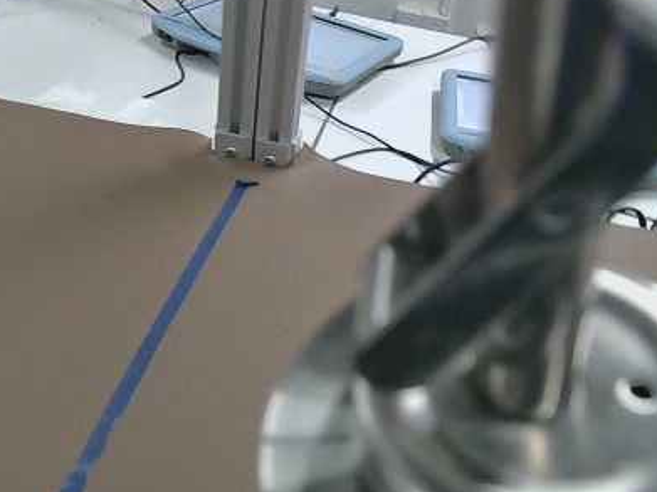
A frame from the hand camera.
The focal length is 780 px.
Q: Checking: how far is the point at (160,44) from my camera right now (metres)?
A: 1.097 m
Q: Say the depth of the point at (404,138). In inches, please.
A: 37.1 in
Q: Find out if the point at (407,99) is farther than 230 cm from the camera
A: no
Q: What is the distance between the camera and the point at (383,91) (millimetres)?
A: 1047 mm
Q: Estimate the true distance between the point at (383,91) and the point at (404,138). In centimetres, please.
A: 13.2 cm
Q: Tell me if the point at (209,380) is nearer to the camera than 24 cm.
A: no
